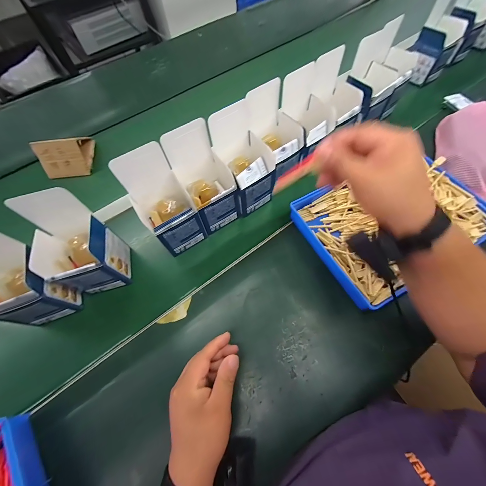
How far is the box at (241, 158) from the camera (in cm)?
43.1
